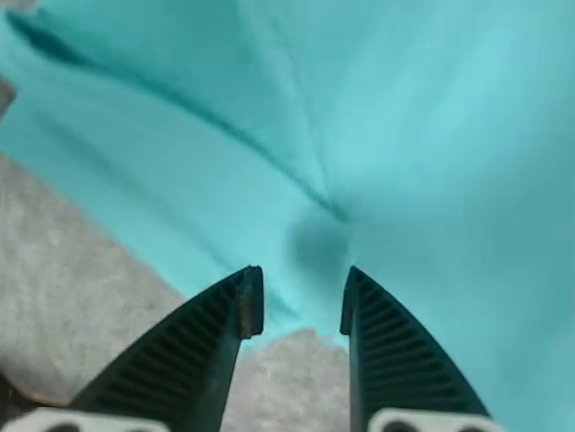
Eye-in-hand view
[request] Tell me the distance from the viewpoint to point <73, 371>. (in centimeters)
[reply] 21.9 centimeters.
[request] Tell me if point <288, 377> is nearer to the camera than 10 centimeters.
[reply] No.
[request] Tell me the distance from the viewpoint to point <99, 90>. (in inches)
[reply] 5.1 inches.
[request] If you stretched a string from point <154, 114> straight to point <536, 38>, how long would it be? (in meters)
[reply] 0.104 meters.
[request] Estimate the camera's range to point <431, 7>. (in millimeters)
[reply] 107 millimeters.
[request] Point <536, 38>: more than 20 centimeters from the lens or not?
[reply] No.
